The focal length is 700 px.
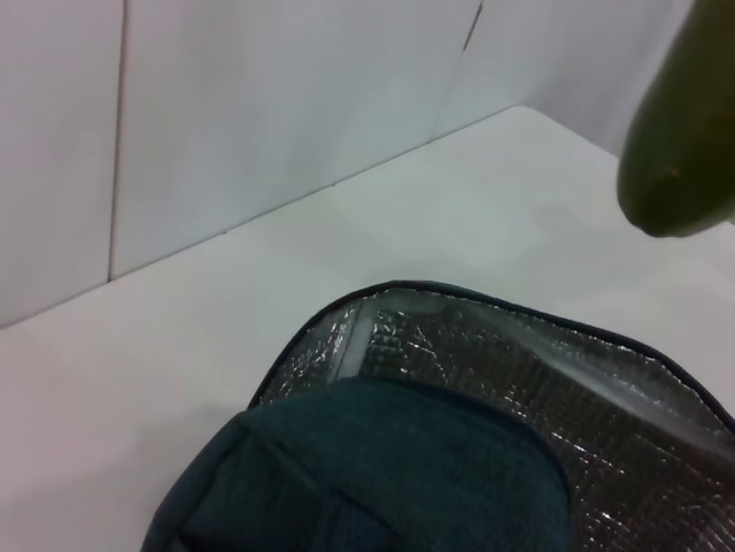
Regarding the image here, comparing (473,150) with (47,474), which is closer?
(47,474)

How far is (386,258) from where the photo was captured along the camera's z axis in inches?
22.70

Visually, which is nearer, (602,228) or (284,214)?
(284,214)

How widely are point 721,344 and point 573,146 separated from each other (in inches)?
12.35

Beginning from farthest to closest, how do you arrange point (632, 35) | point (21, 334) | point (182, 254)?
1. point (632, 35)
2. point (182, 254)
3. point (21, 334)

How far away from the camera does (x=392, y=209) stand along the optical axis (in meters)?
0.632

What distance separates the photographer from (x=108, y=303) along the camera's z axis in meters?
0.457

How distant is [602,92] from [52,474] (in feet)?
3.398

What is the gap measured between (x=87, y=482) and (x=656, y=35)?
114.6 centimetres

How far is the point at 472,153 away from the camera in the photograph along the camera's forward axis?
0.754 metres

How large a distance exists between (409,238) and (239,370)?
0.726 ft

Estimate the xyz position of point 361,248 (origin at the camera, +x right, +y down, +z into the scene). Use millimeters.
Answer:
(1, -25, 576)

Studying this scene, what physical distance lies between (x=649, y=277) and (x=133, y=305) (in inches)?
18.50

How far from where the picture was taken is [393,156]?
27.17 inches

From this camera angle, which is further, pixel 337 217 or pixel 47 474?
pixel 337 217

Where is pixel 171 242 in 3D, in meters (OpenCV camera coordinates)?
(-0.133, -0.026, 0.495)

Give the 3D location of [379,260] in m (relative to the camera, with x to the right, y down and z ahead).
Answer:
(0.016, -0.015, 0.573)

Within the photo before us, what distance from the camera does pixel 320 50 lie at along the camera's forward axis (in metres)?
0.488

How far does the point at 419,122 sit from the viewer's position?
0.684 m

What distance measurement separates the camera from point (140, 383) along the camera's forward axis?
0.419m

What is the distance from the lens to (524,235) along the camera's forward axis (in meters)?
0.664

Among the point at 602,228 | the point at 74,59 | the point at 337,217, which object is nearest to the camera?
the point at 74,59

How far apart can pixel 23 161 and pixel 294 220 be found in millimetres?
251
